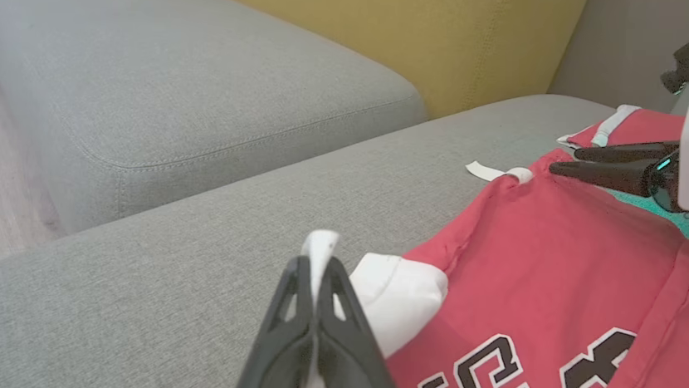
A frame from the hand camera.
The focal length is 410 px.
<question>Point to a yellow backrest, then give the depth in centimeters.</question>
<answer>(364,6), 82.2 cm</answer>
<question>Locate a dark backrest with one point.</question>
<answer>Not in this picture.</answer>
